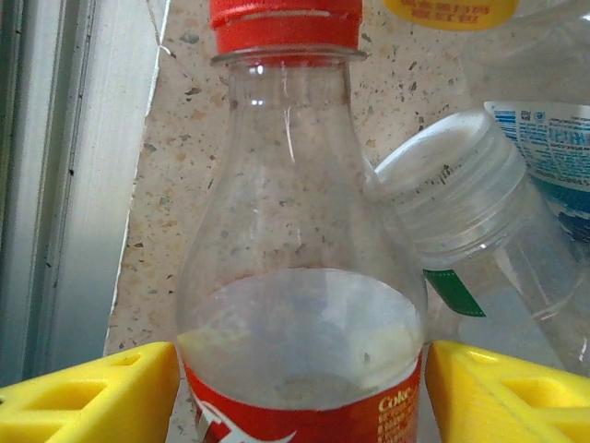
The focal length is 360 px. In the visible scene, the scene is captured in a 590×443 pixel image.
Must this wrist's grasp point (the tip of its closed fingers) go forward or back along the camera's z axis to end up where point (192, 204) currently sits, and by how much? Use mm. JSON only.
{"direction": "forward", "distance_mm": 19}

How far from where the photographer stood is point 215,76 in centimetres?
10.3

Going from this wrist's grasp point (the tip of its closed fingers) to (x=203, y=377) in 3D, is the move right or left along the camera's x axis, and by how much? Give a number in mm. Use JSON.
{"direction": "left", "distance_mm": 20}

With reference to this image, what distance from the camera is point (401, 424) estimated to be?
0.238 feet

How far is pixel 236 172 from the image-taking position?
2.90 inches

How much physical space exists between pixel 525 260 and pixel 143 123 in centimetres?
11.5

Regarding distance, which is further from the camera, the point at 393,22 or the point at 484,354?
the point at 393,22

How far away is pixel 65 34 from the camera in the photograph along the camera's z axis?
0.10m

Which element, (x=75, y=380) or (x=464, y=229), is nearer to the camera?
(x=75, y=380)

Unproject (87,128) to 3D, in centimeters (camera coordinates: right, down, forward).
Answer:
(-6.3, -2.9, 10.8)

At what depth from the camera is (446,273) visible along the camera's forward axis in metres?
0.10

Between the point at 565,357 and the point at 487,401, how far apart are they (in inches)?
1.78

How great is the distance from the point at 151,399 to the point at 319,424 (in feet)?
0.12

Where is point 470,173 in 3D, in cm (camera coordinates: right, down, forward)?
(4.2, -1.3, 8.7)

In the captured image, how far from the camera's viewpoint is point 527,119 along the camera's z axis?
0.337 ft

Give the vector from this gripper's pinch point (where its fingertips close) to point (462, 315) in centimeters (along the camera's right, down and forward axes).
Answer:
(4.8, -0.8, 1.4)

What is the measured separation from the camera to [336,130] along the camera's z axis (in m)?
0.07

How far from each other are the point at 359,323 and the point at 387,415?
2.0 centimetres

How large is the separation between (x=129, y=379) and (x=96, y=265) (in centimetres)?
5.9

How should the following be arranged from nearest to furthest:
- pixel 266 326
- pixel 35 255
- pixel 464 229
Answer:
pixel 266 326 → pixel 464 229 → pixel 35 255

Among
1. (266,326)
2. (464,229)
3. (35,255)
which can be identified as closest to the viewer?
(266,326)

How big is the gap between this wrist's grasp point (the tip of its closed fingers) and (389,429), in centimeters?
2.9

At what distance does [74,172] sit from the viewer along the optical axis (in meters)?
0.11

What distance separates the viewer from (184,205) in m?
0.11

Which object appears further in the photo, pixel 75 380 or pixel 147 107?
pixel 147 107

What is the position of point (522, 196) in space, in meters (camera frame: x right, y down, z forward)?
(0.060, -0.008, 0.095)

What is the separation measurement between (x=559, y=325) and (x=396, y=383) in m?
0.06
